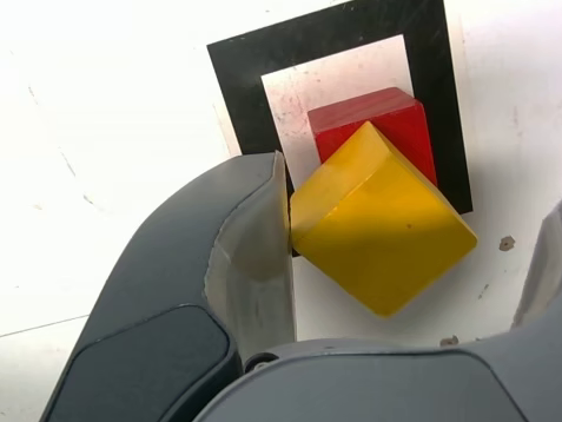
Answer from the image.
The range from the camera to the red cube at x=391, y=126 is 162 millimeters.
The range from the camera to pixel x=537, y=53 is 191 millimeters.
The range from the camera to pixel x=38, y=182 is 212 millimeters.
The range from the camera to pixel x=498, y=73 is 194 millimeters.
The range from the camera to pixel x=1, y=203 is 216 millimeters.
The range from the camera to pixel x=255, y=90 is 196 millimeters.
